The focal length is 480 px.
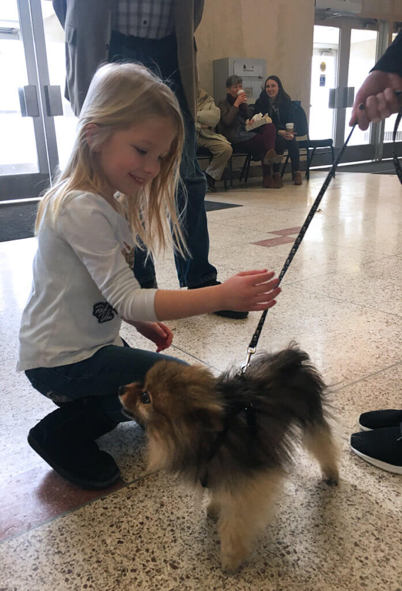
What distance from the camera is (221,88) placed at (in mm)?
6805

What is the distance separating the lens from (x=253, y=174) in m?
7.64

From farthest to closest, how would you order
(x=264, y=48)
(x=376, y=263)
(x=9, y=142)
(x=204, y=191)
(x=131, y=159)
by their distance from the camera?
(x=264, y=48)
(x=9, y=142)
(x=376, y=263)
(x=204, y=191)
(x=131, y=159)

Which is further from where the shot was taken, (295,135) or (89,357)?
(295,135)

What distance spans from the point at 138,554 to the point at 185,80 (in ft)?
5.78

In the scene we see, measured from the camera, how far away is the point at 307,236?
3633 millimetres

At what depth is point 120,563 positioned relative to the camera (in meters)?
0.93

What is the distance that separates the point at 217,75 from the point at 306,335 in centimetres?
593

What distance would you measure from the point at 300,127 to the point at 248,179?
3.58ft

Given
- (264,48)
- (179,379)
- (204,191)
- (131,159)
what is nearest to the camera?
(179,379)

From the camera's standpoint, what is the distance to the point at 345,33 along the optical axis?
874 cm

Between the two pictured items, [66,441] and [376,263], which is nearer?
[66,441]

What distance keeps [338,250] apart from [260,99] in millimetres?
4112

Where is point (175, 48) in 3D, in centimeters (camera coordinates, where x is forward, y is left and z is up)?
(203, 11, 105)

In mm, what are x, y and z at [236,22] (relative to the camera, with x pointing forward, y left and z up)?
(7008, -526, 4010)

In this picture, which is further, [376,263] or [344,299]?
[376,263]

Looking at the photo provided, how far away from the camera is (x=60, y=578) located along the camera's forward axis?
0.90 meters

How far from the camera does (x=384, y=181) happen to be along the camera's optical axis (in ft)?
22.5

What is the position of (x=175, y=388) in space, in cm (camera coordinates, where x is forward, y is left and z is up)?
(88, 5, -17)

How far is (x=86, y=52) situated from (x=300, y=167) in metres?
6.97

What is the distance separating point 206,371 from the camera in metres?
0.92

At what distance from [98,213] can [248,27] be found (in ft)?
23.8

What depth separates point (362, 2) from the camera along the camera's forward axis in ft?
28.5
